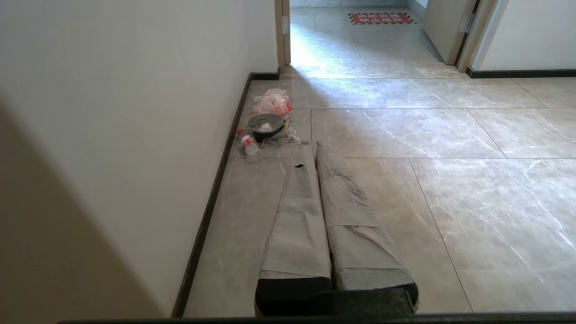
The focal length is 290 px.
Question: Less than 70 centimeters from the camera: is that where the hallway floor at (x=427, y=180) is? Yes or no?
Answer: no

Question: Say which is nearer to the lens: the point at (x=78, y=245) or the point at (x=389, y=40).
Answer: For the point at (x=78, y=245) versus the point at (x=389, y=40), closer to the camera is the point at (x=78, y=245).

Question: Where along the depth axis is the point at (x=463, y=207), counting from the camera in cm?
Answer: The camera is separated from the point at (x=463, y=207) by 102.5 centimeters.

